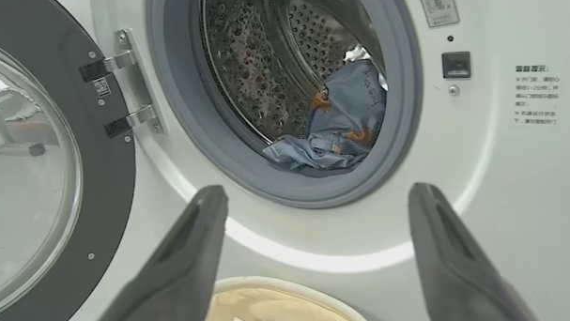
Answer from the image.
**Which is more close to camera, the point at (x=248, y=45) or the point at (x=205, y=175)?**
The point at (x=205, y=175)

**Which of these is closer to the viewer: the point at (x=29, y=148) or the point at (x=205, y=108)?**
The point at (x=29, y=148)

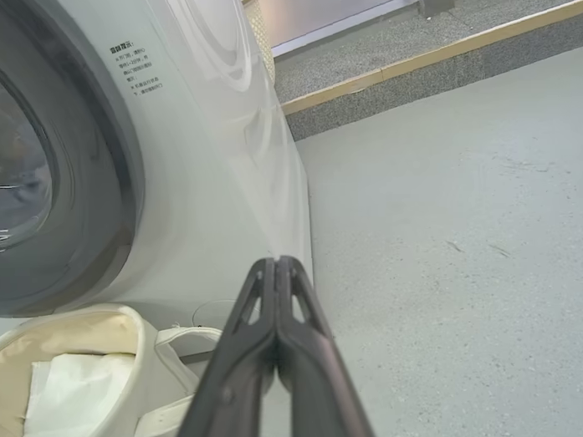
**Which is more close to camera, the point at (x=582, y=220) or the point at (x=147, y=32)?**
The point at (x=147, y=32)

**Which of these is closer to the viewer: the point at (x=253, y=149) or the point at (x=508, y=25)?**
The point at (x=253, y=149)

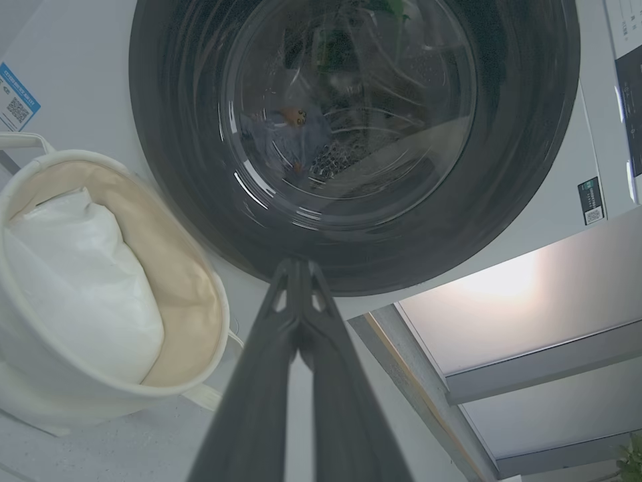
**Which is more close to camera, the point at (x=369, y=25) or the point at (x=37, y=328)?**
The point at (x=37, y=328)

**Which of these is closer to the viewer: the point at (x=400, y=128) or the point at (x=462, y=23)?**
The point at (x=462, y=23)

